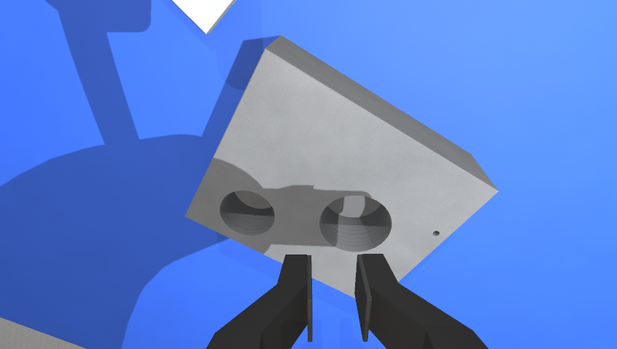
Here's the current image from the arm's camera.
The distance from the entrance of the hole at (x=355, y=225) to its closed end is 3.7 cm.
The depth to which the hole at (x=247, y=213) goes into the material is 3.0 cm.
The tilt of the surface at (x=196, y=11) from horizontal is 0 degrees.
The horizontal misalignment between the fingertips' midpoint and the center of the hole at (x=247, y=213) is 6.4 cm.
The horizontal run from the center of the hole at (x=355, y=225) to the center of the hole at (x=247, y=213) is 7.0 cm.
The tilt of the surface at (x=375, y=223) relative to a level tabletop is 90 degrees.
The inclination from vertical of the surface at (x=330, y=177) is 90 degrees.
